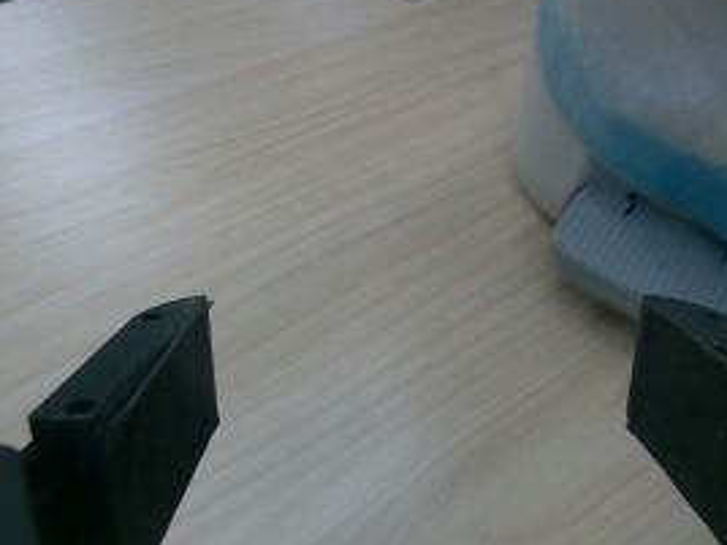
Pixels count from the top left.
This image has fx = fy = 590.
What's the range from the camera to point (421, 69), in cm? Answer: 29.6 cm.
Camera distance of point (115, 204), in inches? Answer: 9.3 in.
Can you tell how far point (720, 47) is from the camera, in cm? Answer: 16.0 cm.
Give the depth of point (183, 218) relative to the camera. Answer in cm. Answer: 23.3 cm.
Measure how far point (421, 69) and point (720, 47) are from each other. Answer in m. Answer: 0.158 m.
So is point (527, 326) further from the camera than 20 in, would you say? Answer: No.
